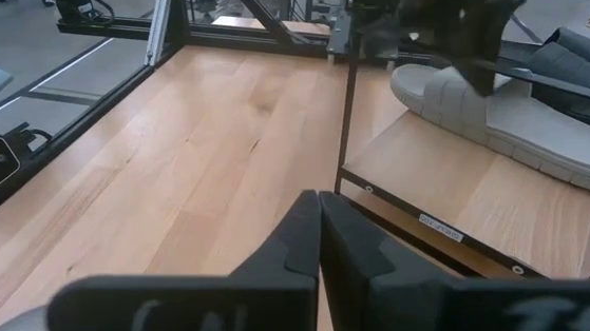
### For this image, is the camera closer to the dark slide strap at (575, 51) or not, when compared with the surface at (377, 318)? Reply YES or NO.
NO

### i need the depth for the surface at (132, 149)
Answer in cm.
42 centimetres from the camera.

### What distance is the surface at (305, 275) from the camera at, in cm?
It's about 6 centimetres away.

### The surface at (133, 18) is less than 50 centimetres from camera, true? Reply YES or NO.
NO

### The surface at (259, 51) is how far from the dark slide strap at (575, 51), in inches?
roughly 19 inches

